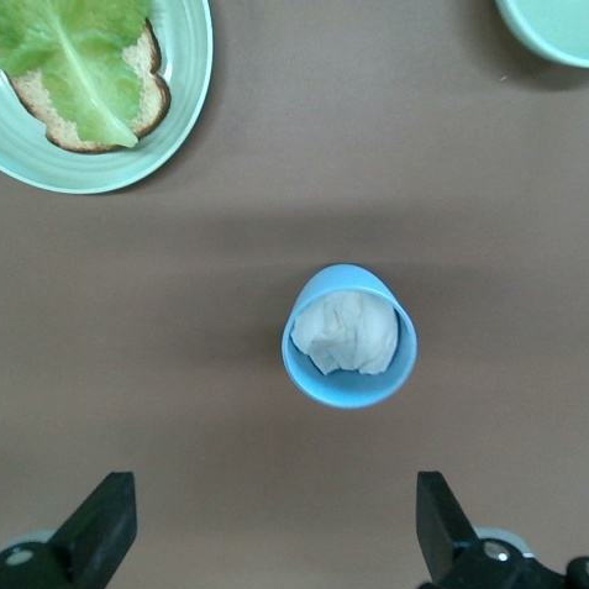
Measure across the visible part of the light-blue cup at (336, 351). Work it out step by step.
Actual size: about 8.3 cm
Endpoints: (300, 388), (393, 295)
Apparent size = sqrt((393 - 300)^2 + (388 - 295)^2) = 132 px
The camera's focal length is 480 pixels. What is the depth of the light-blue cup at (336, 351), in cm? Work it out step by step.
Depth = focal length * actual size / apparent size = 480 * 8.3 / 132 = 30.2 cm
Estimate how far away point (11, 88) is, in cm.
33.5
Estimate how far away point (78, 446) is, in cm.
43.5
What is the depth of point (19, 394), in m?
0.420
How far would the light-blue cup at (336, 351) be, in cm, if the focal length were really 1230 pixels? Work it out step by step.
Depth = focal length * actual size / apparent size = 1230 * 8.3 / 132 = 77.3 cm
